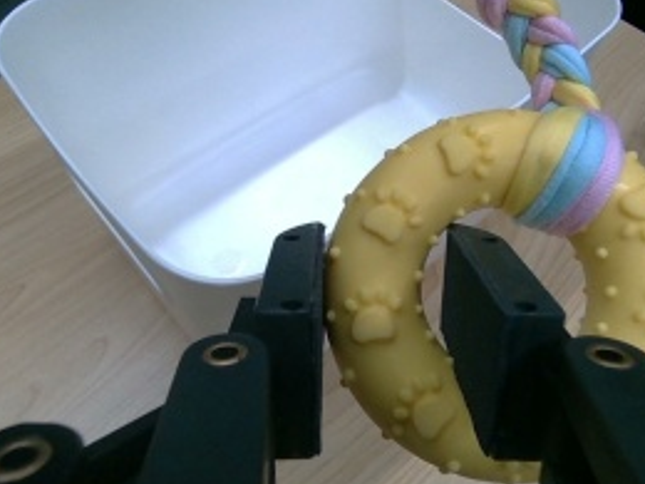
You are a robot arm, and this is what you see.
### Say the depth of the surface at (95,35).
About 27 cm from the camera.

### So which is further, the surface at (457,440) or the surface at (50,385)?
It would be the surface at (50,385).

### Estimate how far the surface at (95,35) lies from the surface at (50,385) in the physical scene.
Close to 19 cm.

